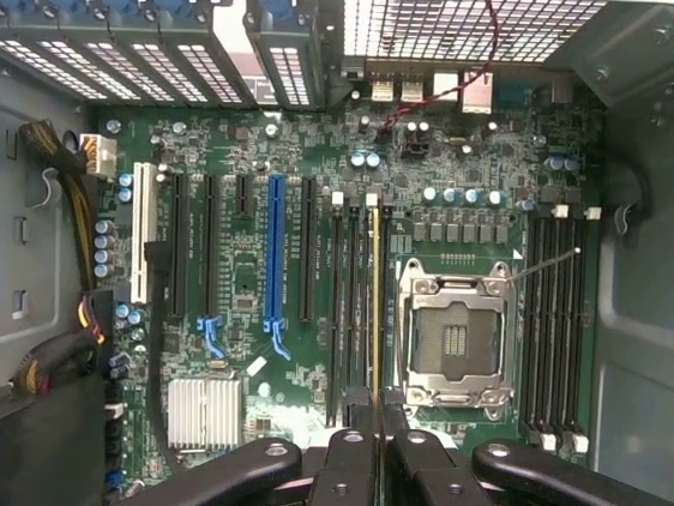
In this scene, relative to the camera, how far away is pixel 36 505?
0.220 metres

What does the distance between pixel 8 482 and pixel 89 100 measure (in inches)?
8.35

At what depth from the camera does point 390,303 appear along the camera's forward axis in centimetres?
30.1

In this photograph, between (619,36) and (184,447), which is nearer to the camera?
(619,36)

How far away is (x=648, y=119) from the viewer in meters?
0.253

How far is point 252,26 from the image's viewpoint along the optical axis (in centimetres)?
19.3

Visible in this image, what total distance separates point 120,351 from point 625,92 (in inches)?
12.90

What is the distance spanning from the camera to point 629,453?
0.262 metres

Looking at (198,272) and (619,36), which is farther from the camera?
(198,272)

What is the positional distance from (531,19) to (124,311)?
27.7 cm

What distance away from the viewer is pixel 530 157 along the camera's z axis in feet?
0.982

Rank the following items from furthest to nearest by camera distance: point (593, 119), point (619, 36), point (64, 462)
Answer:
1. point (593, 119)
2. point (64, 462)
3. point (619, 36)

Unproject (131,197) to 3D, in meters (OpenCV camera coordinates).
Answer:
(-0.128, -0.035, 0.297)

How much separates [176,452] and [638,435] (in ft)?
0.904

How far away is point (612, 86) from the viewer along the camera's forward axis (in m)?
0.234

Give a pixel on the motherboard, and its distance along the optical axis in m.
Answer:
[326,288], 0.302 m

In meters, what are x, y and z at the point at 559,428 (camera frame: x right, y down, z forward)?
(0.140, 0.110, 0.290)

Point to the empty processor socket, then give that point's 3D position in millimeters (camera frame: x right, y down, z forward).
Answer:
[453, 337], at (75, 54, 300)

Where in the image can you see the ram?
[375,300]

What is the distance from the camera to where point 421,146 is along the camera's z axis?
292 mm
